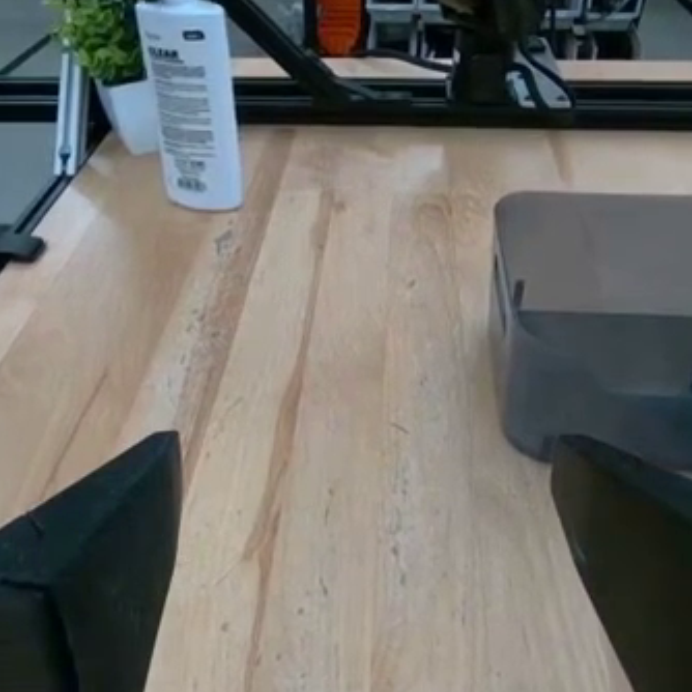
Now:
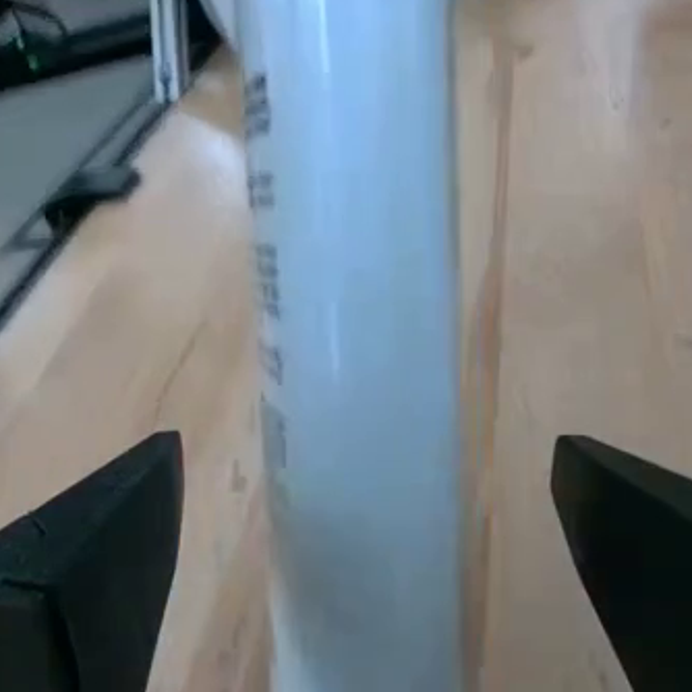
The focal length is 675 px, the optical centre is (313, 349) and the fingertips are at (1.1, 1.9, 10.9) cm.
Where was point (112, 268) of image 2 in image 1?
[27, 321]
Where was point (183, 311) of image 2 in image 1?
[89, 363]
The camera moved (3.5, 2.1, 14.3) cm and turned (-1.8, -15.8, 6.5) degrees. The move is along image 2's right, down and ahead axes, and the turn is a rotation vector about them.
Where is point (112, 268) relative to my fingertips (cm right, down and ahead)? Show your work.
Same point in image 1: (27, 321)
Lens distortion: small
Without the rotation = (27, 321) rotated by (1.8, 15.8, -6.5) degrees = (225, 323)
Parallax in x = 225 - 112 = 113 px
Pixels from centre = 225 - 313 = -88 px
Depth = (focal length * move right - pixels from centre * move ahead) / parallax = (675 * 3.5 - (-88) * 14.3) / 113 = (2362.5 - (-1258.4)) / 113 = 3620.9 / 113 = 32.0 cm
Right of the camera = (x - centre x) * depth / focal length = (112 - 313) * 32.0 / 675 = -9.5 cm
Down from the camera = (y - centre y) * depth / focal length = (268 - 349) * 32.0 / 675 = -3.8 cm
From the fingertips = (right, down, depth) - fingertips = (-9.5, -3.8, 32.0) - (1.1, 1.9, 10.9) = (-10.6, -5.7, 21.1) cm
Between the fingers? no
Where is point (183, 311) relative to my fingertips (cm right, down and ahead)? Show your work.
Same point in image 1: (89, 363)
Lens distortion: small
Without the rotation = (89, 363) rotated by (1.8, 15.8, -6.5) degrees = (284, 355)
Parallax in x = 284 - 183 = 101 px
Pixels from centre = 284 - 313 = -29 px
Depth = (focal length * move right - pixels from centre * move ahead) / parallax = (675 * 3.5 - (-29) * 14.3) / 101 = (2362.5 - (-414.7)) / 101 = 2777.2 / 101 = 27.5 cm
Right of the camera = (x - centre x) * depth / focal length = (183 - 313) * 27.5 / 675 = -5.3 cm
Down from the camera = (y - centre y) * depth / focal length = (311 - 349) * 27.5 / 675 = -1.5 cm
From the fingertips = (right, down, depth) - fingertips = (-5.3, -1.5, 27.5) - (1.1, 1.9, 10.9) = (-6.4, -3.4, 16.6) cm
Between the fingers? no
